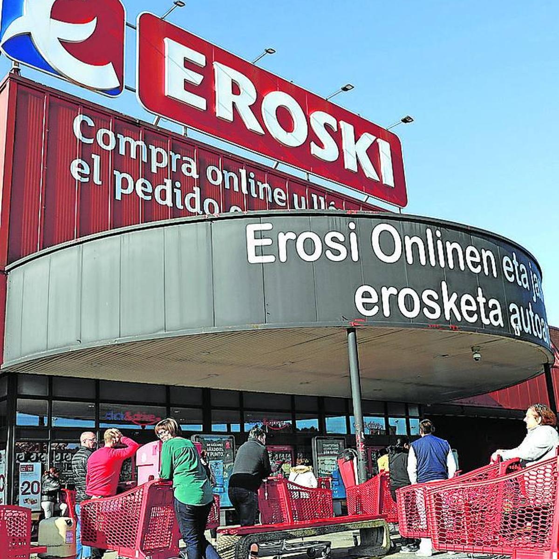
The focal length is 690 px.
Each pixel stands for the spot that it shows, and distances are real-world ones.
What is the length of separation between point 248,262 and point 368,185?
1227 centimetres

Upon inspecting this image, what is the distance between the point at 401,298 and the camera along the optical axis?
34.1 feet

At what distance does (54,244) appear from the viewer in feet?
43.1

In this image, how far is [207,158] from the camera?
1653 centimetres

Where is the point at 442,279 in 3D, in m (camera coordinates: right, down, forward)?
(2.55, 0.00, 10.82)

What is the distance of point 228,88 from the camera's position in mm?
18297

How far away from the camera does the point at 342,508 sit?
1752 centimetres

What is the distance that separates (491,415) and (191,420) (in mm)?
11675

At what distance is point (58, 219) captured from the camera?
43.6ft

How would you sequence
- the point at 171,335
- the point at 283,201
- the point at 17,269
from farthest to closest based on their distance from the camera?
the point at 283,201 > the point at 17,269 > the point at 171,335

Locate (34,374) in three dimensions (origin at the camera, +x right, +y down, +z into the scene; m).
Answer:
(-4.54, 1.75, 12.80)

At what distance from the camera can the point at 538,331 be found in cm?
1249

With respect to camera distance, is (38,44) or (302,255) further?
(38,44)

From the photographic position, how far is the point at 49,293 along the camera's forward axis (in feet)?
36.4

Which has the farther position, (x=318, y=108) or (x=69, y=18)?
(x=318, y=108)

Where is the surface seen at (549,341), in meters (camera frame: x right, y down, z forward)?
(5.14, 1.17, 13.14)

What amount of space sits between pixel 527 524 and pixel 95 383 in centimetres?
1000

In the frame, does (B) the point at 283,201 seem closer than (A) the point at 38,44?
No

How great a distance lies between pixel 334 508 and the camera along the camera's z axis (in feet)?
57.5

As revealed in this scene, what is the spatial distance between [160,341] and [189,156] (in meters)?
6.85

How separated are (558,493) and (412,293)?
5.32 m

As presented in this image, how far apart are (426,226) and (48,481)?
22.1 feet

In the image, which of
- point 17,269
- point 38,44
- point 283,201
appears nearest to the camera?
point 17,269
